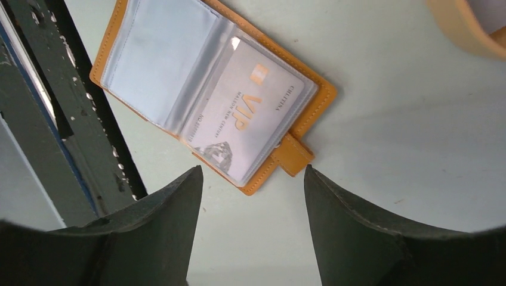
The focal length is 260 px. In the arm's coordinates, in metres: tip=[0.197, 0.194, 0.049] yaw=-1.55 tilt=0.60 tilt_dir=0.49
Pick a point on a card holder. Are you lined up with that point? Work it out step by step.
Card holder: pixel (220, 46)
Where the gripper would land if lowered vertically: (264, 154)
Gap right in the image: about -0.031 m
Gap up in the image: about 0.068 m
Image right, in the arm's axes = (cos(yaw), sin(yaw)) = (cos(-1.55), sin(-1.55)) = (0.021, -1.000)
Image up, in the arm's axes = (-sin(yaw), cos(yaw)) = (1.000, 0.021)
Move = gap right * image right + gap up * image up = -0.031 * (0.021, -1.000) + 0.068 * (1.000, 0.021) = (0.067, 0.032) m
New position = tip + move = (0.197, 0.194) + (0.067, 0.032) = (0.264, 0.226) m
Length of the move = sqrt(0.067^2 + 0.032^2) = 0.074 m
Lined up (within 0.02 m)? 0.074 >= 0.02, so no
